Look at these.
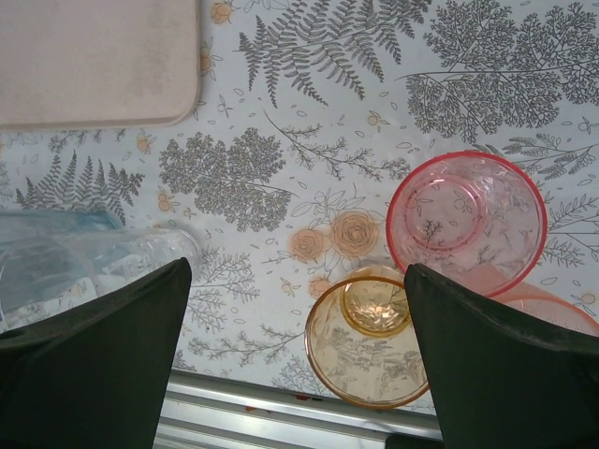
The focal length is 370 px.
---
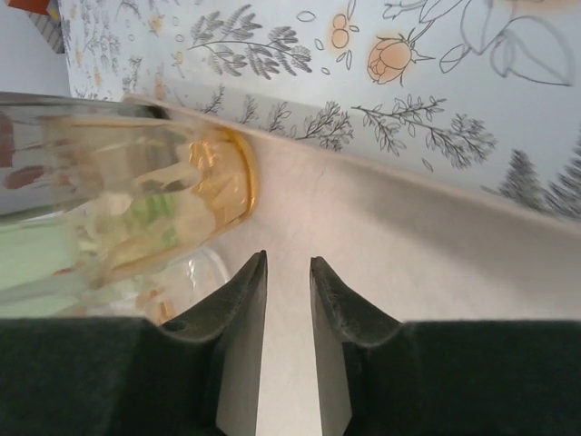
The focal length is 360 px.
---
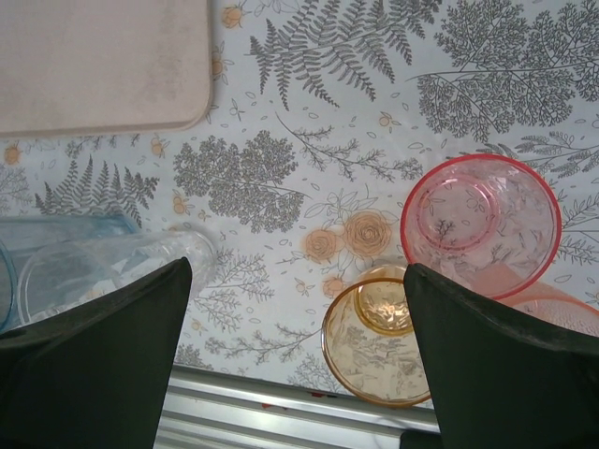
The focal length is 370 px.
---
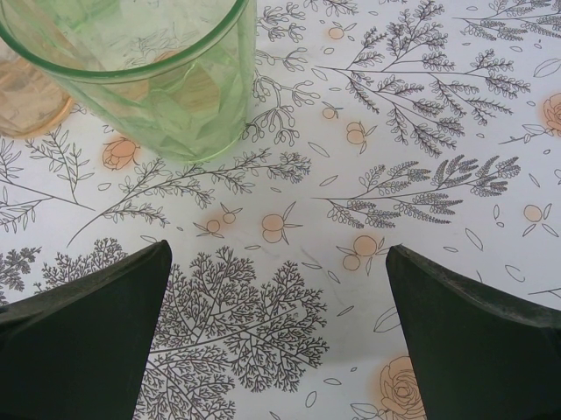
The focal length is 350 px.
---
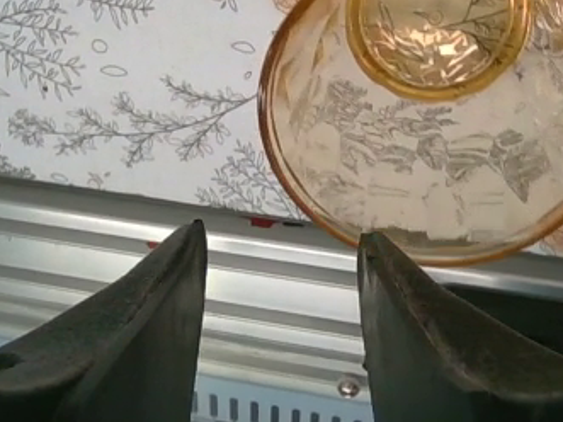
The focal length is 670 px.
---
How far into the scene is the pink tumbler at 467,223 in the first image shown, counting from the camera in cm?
28 centimetres
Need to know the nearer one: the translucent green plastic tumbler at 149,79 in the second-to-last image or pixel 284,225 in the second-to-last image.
the translucent green plastic tumbler at 149,79 in the second-to-last image
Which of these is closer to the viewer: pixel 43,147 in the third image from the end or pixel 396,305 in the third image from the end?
pixel 396,305 in the third image from the end
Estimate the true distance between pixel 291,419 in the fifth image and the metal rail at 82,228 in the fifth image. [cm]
15 centimetres
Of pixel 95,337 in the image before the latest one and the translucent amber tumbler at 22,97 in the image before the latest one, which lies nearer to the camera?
pixel 95,337 in the image before the latest one
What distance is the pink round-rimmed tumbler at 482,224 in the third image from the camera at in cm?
29 centimetres
